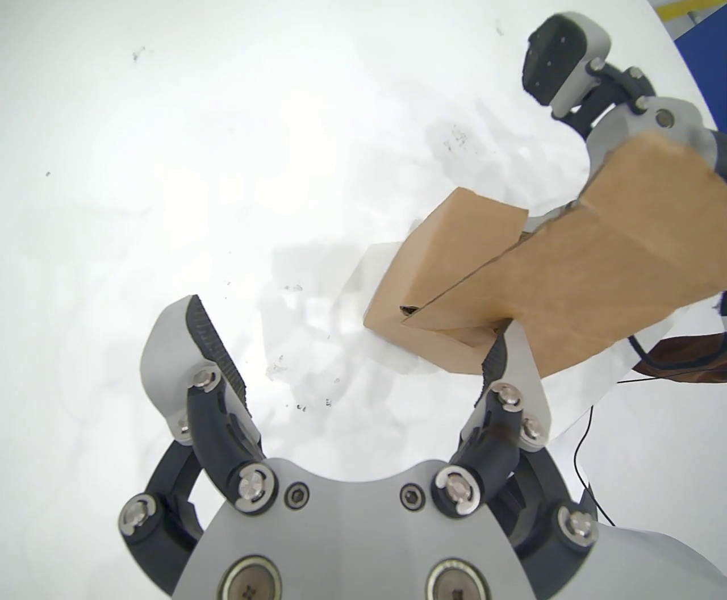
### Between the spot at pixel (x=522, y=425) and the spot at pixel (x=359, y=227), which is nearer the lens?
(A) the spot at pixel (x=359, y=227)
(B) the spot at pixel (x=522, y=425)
(B) the spot at pixel (x=522, y=425)

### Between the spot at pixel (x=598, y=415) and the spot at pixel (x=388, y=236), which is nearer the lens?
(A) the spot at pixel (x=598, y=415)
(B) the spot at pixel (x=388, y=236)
(B) the spot at pixel (x=388, y=236)

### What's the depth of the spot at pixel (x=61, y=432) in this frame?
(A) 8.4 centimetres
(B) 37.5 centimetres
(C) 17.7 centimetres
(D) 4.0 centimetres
(C) 17.7 centimetres

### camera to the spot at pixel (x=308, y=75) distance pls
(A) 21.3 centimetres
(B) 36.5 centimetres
(A) 21.3 centimetres

